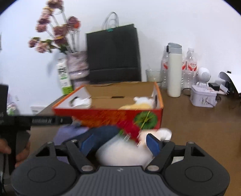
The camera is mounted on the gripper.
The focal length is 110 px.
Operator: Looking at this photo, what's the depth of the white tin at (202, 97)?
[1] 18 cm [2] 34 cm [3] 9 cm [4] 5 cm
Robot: [2] 34 cm
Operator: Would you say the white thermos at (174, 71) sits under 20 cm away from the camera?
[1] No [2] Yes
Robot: [1] No
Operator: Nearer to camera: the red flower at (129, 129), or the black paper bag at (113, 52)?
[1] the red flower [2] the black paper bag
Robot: [1] the red flower
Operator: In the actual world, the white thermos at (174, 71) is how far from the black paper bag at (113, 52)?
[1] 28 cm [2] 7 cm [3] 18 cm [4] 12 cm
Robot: [1] 28 cm
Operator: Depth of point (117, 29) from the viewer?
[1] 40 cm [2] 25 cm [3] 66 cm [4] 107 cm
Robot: [1] 40 cm
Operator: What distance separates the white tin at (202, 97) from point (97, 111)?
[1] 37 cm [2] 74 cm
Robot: [1] 37 cm
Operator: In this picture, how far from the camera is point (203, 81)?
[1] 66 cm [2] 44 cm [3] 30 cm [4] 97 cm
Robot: [2] 44 cm
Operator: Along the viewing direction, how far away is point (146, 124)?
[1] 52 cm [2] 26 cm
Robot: [2] 26 cm
